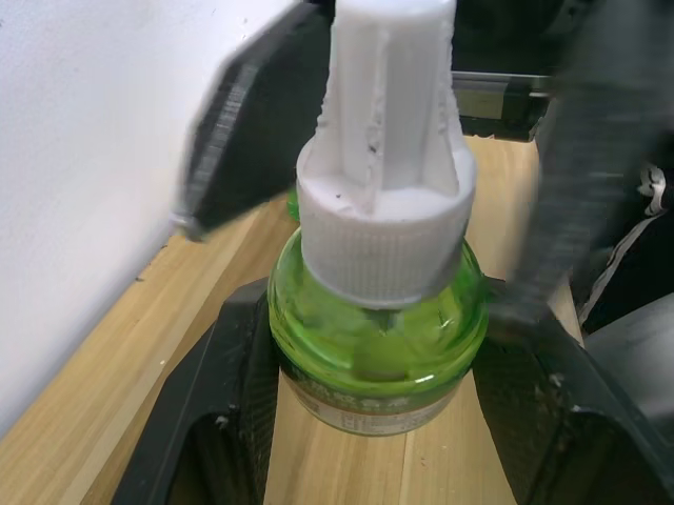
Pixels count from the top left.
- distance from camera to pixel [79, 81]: 8.7 inches
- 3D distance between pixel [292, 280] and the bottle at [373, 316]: 0.6 inches
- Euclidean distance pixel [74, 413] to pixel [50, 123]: 5.9 inches
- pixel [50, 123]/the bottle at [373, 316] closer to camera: The bottle at [373, 316]
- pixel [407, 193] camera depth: 2.1 inches
